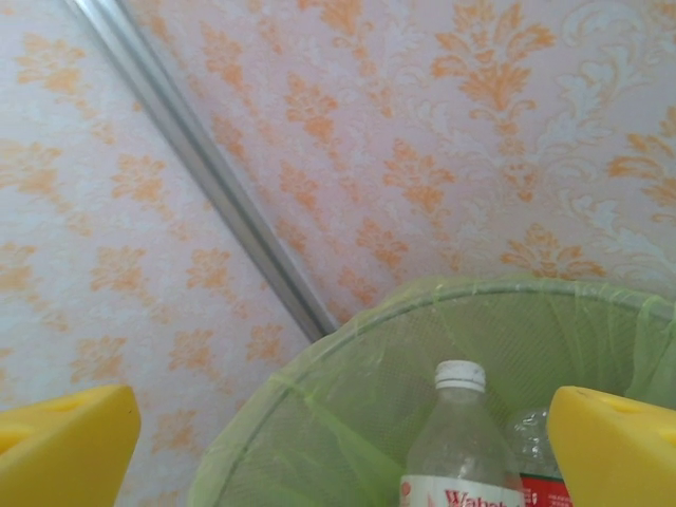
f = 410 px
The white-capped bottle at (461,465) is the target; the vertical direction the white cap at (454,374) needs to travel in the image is down.
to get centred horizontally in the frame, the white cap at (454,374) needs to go left.
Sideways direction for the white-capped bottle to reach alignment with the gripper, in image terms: left.
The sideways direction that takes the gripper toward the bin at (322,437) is left.
